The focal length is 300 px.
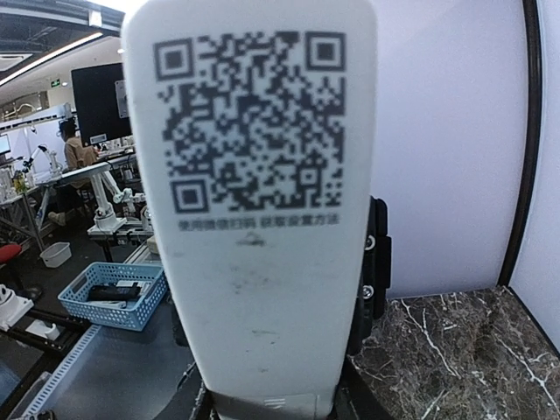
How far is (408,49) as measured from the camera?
21.91 inches

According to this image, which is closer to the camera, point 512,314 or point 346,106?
point 346,106

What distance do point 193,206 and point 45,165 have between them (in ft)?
14.14

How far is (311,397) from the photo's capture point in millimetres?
68

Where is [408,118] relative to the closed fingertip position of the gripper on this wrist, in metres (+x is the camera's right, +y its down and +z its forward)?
(0.310, -0.262, 0.521)

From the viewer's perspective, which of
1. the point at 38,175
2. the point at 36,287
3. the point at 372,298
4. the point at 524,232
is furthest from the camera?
the point at 38,175

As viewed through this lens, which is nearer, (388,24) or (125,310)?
(388,24)

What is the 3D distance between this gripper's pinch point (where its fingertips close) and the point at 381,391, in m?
0.54

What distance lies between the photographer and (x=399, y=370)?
0.52 m

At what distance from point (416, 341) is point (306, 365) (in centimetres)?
66.9

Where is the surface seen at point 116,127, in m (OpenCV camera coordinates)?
(-0.458, -0.246, 0.782)

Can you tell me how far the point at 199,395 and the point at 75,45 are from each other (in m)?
4.96

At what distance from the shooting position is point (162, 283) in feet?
2.70

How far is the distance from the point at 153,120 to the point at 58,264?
340.8 cm

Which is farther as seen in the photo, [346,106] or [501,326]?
[501,326]

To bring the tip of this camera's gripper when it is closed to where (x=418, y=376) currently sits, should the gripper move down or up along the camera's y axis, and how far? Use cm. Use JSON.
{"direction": "down", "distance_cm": 28.6}

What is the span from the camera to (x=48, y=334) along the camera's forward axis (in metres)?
0.63

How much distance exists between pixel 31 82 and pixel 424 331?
223.43 inches

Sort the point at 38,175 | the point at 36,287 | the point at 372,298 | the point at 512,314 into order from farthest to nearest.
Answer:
the point at 38,175, the point at 36,287, the point at 512,314, the point at 372,298

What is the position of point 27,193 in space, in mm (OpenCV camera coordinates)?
(-2769, -192, 2615)

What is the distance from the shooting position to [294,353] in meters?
0.06

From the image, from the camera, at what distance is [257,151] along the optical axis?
4.1cm

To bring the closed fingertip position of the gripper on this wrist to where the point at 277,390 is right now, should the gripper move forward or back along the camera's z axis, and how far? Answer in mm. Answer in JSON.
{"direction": "back", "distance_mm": 26}

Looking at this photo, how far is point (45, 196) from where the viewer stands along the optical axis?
2992 mm

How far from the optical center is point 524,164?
23.74 inches

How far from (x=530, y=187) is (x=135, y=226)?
151.9 centimetres

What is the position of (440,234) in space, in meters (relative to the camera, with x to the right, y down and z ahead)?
(0.446, 0.064, 0.707)
